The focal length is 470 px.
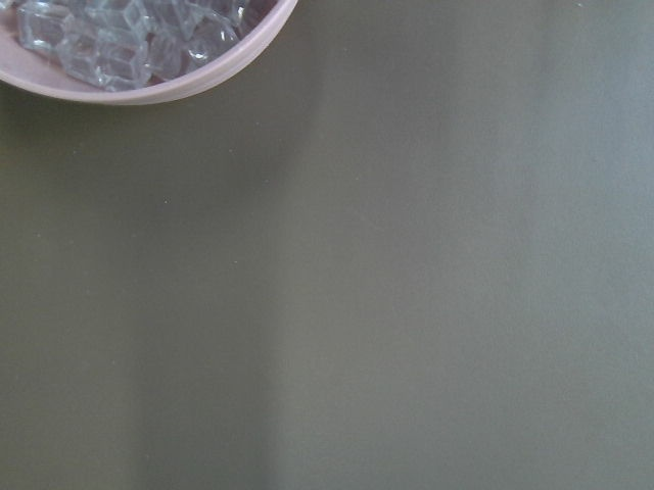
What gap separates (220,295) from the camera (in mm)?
299

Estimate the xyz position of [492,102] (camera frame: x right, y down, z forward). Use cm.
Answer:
(10.1, -8.7, 29.1)

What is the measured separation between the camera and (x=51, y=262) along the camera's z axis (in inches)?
11.78

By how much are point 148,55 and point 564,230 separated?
0.856 feet

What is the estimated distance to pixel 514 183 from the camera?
293 millimetres

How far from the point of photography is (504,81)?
29.0cm

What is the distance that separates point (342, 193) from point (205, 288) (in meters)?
0.105

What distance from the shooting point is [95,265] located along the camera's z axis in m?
0.299

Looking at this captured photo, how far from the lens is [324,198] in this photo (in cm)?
29.5

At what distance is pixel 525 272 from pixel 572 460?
0.125 m

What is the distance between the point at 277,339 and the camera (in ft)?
0.982

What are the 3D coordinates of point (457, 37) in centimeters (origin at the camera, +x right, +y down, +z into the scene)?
(7.9, -12.7, 29.0)

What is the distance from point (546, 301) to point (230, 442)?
0.219 m

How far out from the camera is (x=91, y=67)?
0.248 meters

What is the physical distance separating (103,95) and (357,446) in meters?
0.245

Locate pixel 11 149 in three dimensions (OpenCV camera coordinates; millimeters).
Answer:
(-199, -59, 297)

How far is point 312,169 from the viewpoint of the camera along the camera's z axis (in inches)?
11.59

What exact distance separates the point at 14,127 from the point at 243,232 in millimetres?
159
